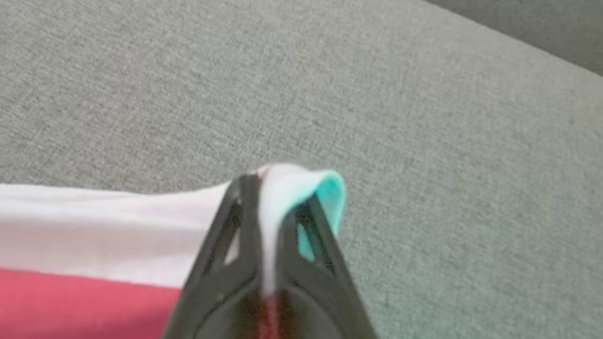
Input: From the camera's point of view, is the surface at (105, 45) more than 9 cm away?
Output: yes
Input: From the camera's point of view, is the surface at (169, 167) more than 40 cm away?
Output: no
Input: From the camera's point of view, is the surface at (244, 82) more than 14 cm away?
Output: yes
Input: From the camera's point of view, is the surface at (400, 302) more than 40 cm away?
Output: no
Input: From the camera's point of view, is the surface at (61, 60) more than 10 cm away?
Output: yes
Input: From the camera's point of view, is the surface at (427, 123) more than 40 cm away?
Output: no
